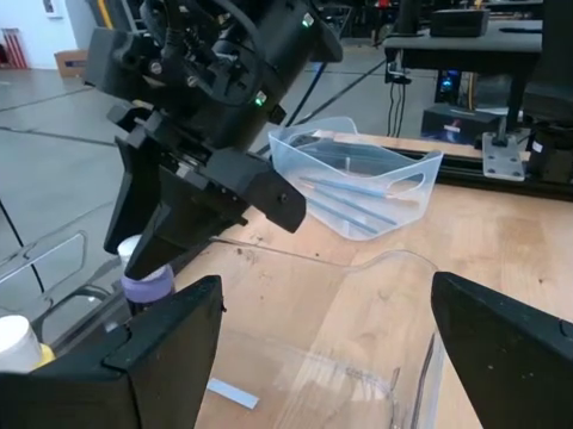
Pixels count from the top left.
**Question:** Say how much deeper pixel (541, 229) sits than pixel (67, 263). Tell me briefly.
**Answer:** The depth of pixel (541, 229) exceeds that of pixel (67, 263) by 6.0 in.

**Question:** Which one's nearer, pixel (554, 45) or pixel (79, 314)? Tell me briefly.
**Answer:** Depth-wise, of pixel (554, 45) and pixel (79, 314), the nearer is pixel (79, 314).

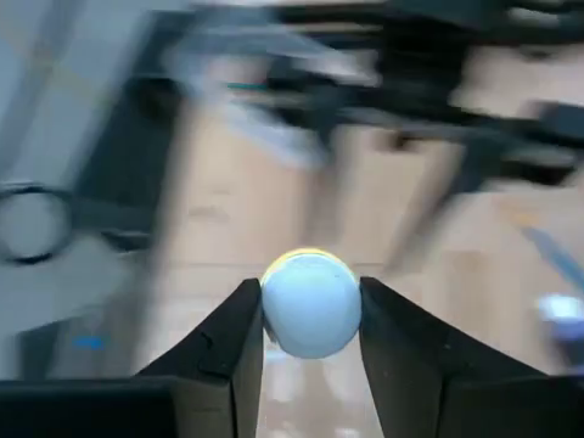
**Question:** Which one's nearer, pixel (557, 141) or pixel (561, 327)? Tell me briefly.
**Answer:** Depth-wise, of pixel (557, 141) and pixel (561, 327), the nearer is pixel (557, 141).

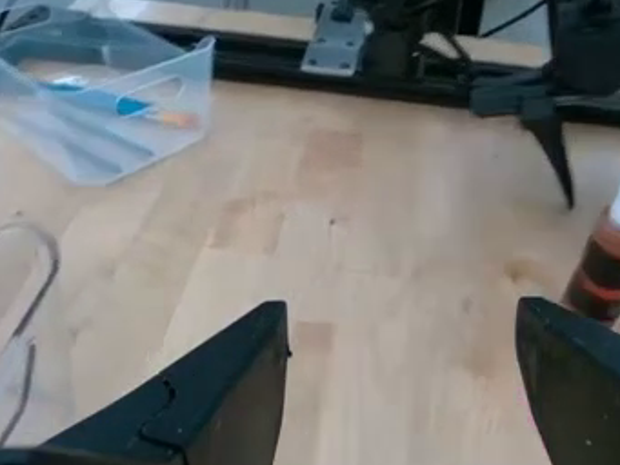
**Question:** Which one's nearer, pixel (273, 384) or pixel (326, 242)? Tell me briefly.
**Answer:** Depth-wise, of pixel (273, 384) and pixel (326, 242), the nearer is pixel (273, 384).

